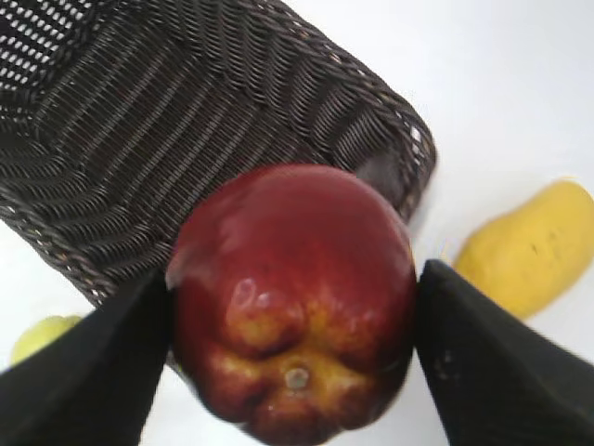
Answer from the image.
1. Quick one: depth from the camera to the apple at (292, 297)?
3.6 in
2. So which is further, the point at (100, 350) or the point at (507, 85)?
the point at (507, 85)
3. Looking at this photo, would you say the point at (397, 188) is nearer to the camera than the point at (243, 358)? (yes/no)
no
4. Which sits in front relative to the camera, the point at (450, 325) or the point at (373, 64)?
the point at (450, 325)
